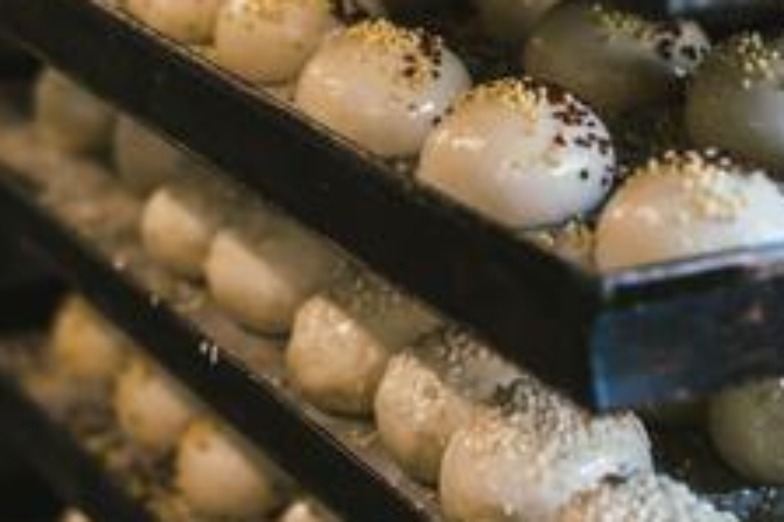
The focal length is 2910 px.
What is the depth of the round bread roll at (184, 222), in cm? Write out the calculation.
Edge pixels: (199, 176), (163, 269)
Physical size ≈ 10.4 cm
Apparent size = √((199 − 163)² + (269 − 176)²) = 100 px
Distance from the camera = focal length × physical size ÷ apparent size = 2910 × 10.4 ÷ 100 = 302.6 cm
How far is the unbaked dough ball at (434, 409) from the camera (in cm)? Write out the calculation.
Edge pixels: (477, 340), (387, 454)
Physical size ≈ 12.4 cm
Apparent size = √((477 − 387)² + (454 − 340)²) = 145 px
Distance from the camera = focal length × physical size ÷ apparent size = 2910 × 12.4 ÷ 145 = 248.9 cm
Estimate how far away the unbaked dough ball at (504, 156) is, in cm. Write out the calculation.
Edge pixels: (443, 113), (605, 199)
Physical size ≈ 14.8 cm
Apparent size = √((605 − 443)² + (199 − 113)²) = 183 px
Distance from the camera = focal length × physical size ÷ apparent size = 2910 × 14.8 ÷ 183 = 235.3 cm
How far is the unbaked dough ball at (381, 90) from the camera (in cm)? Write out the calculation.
Edge pixels: (322, 40), (439, 118)
Physical size ≈ 12.4 cm
Apparent size = √((439 − 322)² + (118 − 40)²) = 141 px
Distance from the camera = focal length × physical size ÷ apparent size = 2910 × 12.4 ÷ 141 = 255.9 cm
